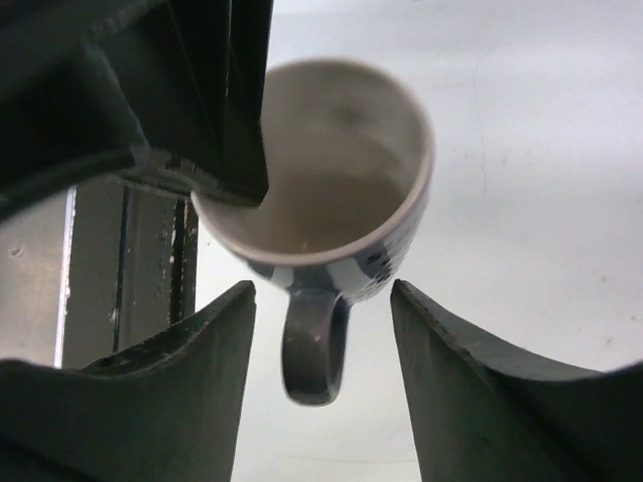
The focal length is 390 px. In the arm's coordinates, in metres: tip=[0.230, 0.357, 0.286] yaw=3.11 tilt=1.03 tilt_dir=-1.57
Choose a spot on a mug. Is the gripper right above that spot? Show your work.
Mug: at (349, 146)
Where the gripper would land: (322, 287)
Gap right in the picture ≈ 0.010 m
Gap up in the picture ≈ 0.051 m
Picture right, in the arm's axes = (cos(yaw), sin(yaw)) = (cos(3.11), sin(3.11)) = (-1.000, 0.032)
Picture up, in the arm's axes = (-sin(yaw), cos(yaw)) = (-0.032, -1.000)
Move = gap right × picture right + gap up × picture up = 0.010 × (-1.000, 0.032) + 0.051 × (-0.032, -1.000) = (-0.012, -0.051) m
Goal = tip + move = (0.230, 0.357) + (-0.012, -0.051) = (0.218, 0.306) m
Distance to move = √((-0.012)² + (-0.051)²) = 0.052 m
Lined up (within 0.02 m)? 0.052 ≥ 0.02, so no
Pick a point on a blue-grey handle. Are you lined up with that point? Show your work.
Blue-grey handle: at (313, 346)
Where the gripper would land: (322, 287)
Gap right in the picture ≈ 0.001 m
Gap up in the picture ≈ -0.017 m
Picture right, in the arm's axes = (cos(yaw), sin(yaw)) = (cos(3.11), sin(3.11)) = (-1.000, 0.032)
Picture up, in the arm's axes = (-sin(yaw), cos(yaw)) = (-0.032, -1.000)
Move = gap right × picture right + gap up × picture up = 0.001 × (-1.000, 0.032) + (-0.017) × (-0.032, -1.000) = (0.000, 0.017) m
Goal = tip + move = (0.230, 0.357) + (0.000, 0.017) = (0.230, 0.374) m
Distance to move = √(0.000² + 0.017²) = 0.017 m
Lined up (within 0.02 m)? 0.017 < 0.02, so yes
